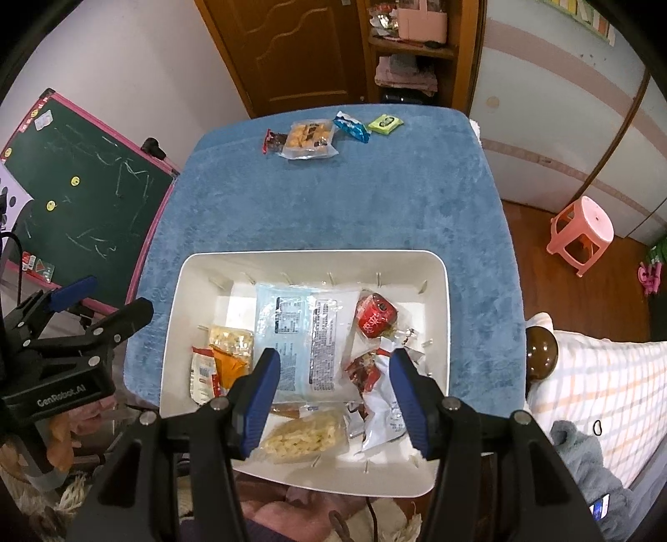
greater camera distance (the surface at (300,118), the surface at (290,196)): The surface at (300,118).
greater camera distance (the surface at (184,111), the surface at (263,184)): The surface at (184,111).
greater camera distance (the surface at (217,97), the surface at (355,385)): The surface at (217,97).
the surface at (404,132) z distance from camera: 414mm.
